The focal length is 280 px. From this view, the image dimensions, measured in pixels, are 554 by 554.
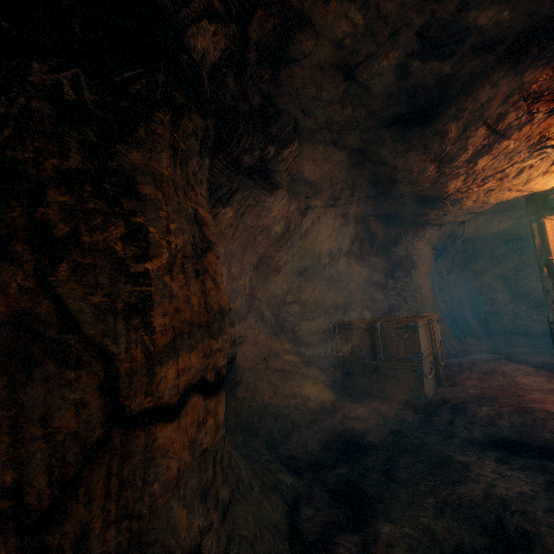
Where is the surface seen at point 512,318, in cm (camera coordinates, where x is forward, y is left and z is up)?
(1353, -1148, -201)

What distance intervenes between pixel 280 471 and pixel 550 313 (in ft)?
26.5

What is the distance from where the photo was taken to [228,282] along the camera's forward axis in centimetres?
695

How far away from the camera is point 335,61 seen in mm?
3375

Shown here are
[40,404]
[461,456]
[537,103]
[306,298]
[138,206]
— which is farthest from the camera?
[306,298]

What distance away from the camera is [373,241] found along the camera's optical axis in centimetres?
1040

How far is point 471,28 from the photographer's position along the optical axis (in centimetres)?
316

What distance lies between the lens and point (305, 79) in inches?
141

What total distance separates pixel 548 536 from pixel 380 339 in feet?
13.6

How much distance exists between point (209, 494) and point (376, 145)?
18.2 feet

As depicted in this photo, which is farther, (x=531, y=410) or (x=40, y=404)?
(x=531, y=410)

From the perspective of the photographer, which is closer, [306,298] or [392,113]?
[392,113]

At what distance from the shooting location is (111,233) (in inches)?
65.3

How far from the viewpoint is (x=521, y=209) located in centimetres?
1043

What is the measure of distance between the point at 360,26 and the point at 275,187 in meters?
2.69

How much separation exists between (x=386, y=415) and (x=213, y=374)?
4596 millimetres

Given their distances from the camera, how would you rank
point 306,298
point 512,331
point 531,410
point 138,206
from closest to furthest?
point 138,206 < point 531,410 < point 306,298 < point 512,331

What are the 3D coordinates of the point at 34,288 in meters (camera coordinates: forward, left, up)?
(1.44, 1.27, -0.06)

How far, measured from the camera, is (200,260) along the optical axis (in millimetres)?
2189

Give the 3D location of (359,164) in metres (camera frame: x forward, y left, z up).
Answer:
(5.80, -1.73, 2.35)

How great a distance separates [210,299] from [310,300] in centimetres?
760

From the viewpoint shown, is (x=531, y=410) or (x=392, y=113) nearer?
(x=392, y=113)

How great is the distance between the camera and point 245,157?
3910 mm
